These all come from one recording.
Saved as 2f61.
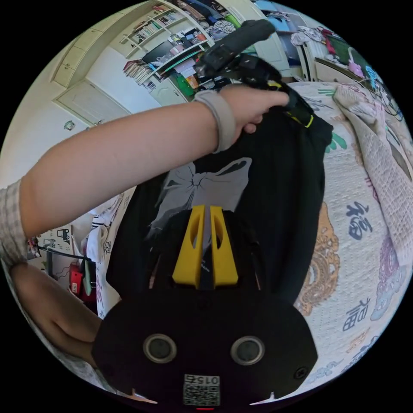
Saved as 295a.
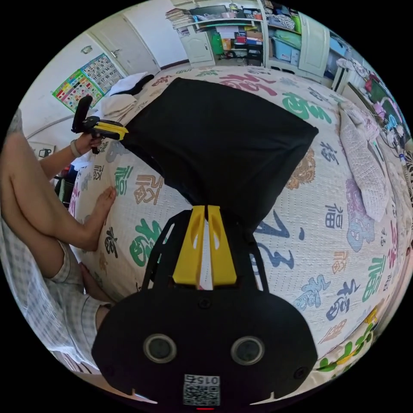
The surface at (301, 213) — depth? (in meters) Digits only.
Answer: 0.174
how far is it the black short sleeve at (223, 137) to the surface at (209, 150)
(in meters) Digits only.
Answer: 0.041
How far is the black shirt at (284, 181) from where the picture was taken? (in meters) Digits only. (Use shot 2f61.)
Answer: 0.171
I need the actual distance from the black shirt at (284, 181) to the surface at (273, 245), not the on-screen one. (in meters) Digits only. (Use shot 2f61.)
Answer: 0.105
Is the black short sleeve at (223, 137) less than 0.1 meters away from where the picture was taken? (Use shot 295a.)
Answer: No.
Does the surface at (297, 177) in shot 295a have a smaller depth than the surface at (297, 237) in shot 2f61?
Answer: No.
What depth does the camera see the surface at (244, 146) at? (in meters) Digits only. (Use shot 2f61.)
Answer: 0.231
